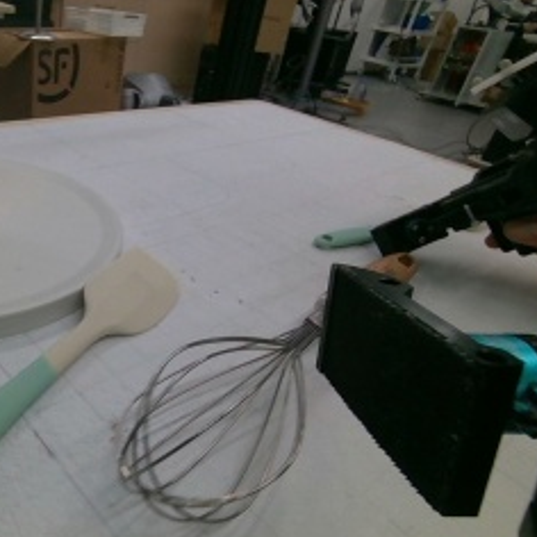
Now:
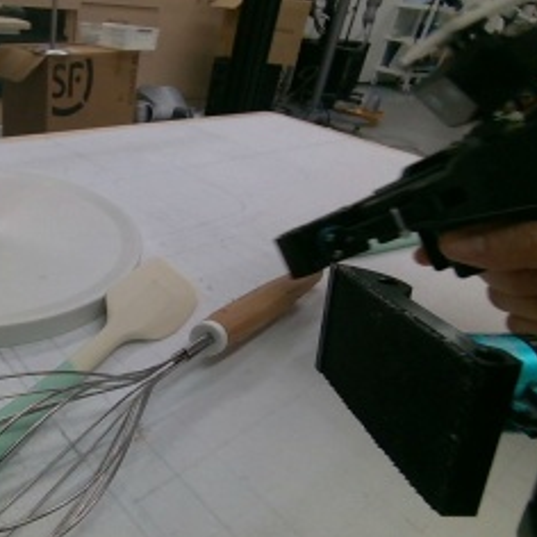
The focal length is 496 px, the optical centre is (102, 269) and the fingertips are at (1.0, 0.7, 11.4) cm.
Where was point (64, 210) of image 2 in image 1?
[44, 198]
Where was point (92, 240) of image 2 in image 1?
[71, 229]
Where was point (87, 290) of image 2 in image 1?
[65, 281]
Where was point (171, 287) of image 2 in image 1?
[153, 279]
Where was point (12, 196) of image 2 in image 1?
out of view
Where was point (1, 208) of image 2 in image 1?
out of view
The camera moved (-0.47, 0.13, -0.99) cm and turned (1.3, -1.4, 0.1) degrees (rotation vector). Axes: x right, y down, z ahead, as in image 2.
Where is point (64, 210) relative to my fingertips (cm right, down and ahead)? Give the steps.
Same point in image 1: (44, 198)
Lens distortion: small
Corrected for the turn = (44, 198) rotated by (-1.3, 1.4, -0.1) degrees = (56, 210)
Parallax in x = 56 − 64 = -8 px, too small to triangulate
Depth by eye ≈ 34.9 cm
Right of the camera = (x − centre x) × depth / focal length = (64 − 102) × 34.9 / 496 = -2.7 cm
Down from the camera = (y − centre y) × depth / focal length = (210 − 269) × 34.9 / 496 = -4.2 cm
Offset = (right, down, depth) − fingertips = (-2.7, -4.2, 34.9) − (1.0, 0.7, 11.4) = (-3.7, -4.9, 23.5) cm
If I closed now, would that point be between the fingertips? no
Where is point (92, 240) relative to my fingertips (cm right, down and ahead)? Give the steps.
Same point in image 1: (71, 229)
Lens distortion: small
Corrected for the turn = (71, 229) rotated by (-1.3, 1.4, -0.1) degrees = (83, 240)
Parallax in x = 83 − 92 = -9 px, too small to triangulate
Depth by eye ≈ 31.6 cm
Right of the camera = (x − centre x) × depth / focal length = (92 − 102) × 31.6 / 496 = -0.6 cm
Down from the camera = (y − centre y) × depth / focal length = (240 − 269) × 31.6 / 496 = -1.8 cm
Offset = (right, down, depth) − fingertips = (-0.6, -1.8, 31.6) − (1.0, 0.7, 11.4) = (-1.6, -2.5, 20.2) cm
If I closed now, would that point be between the fingertips? no
